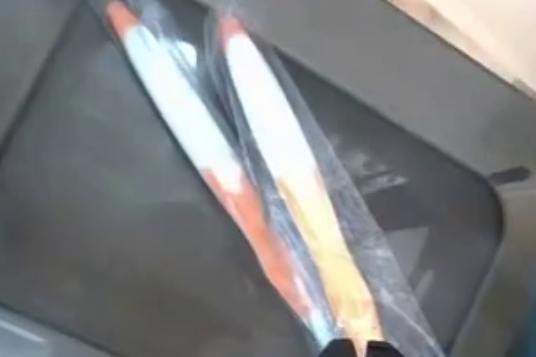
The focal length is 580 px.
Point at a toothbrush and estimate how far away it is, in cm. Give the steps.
Position in the image: (268, 112)
Endpoints: (282, 194), (320, 177)
Apparent size = sqrt((320 - 282)**2 + (194 - 177)**2) = 42 px
Physical size ~ 1.4 cm
Distance from the camera = focal length * physical size / apparent size = 580 * 1.4 / 42 = 19.3 cm
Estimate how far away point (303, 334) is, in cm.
21.0
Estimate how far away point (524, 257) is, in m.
0.232
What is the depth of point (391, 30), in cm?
21.2
